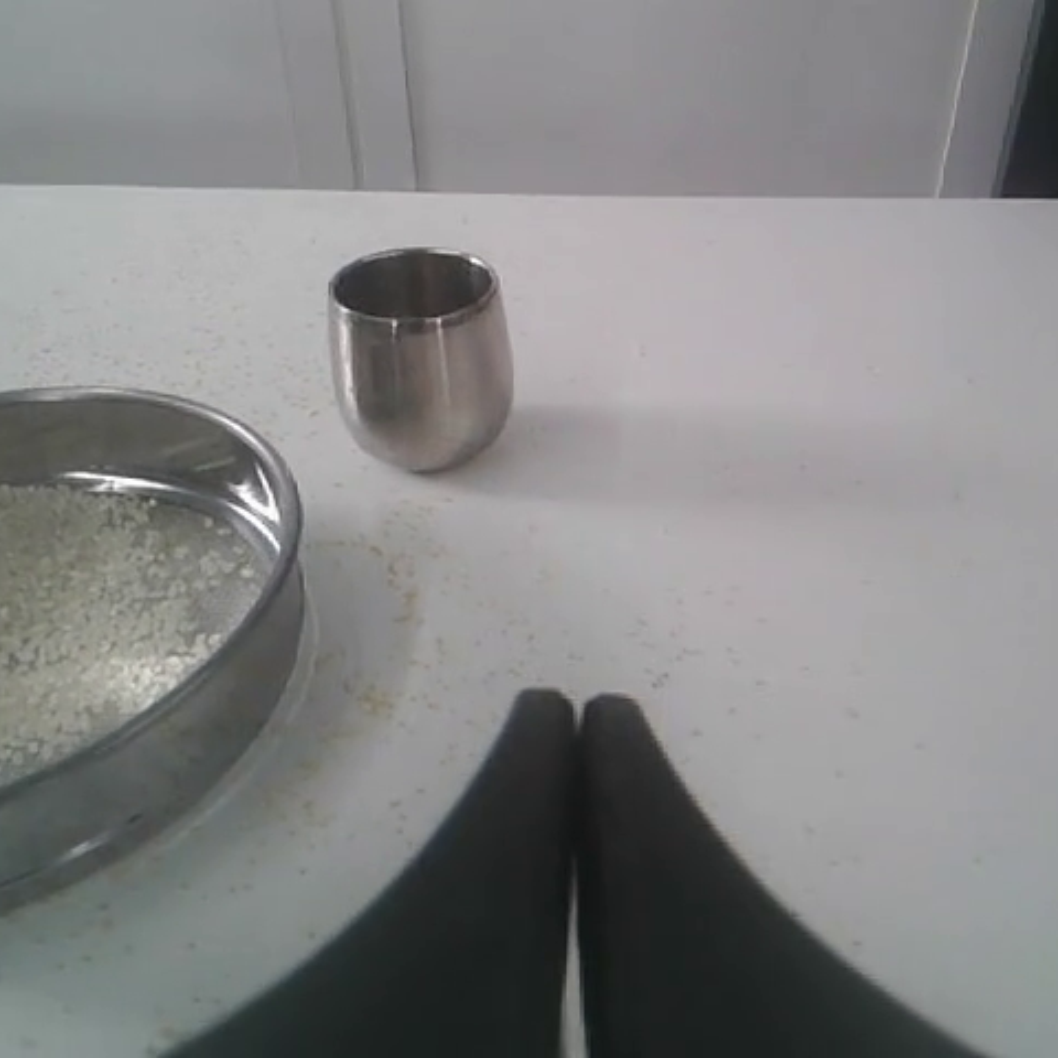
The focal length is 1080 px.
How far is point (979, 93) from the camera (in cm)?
100.4
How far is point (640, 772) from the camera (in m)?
0.097
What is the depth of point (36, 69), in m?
1.030
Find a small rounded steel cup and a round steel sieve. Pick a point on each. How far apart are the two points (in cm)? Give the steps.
Small rounded steel cup: at (422, 351), depth ~ 41.2 cm
Round steel sieve: at (65, 638), depth ~ 37.9 cm
Difference across the image ~ 15.7 cm
Depth difference = 41.2 - 37.9 = 3.3 cm
Straight-line distance = sqrt(difference across the image**2 + depth difference**2) = sqrt(15.7**2 + 3.3**2) = 16.0 cm
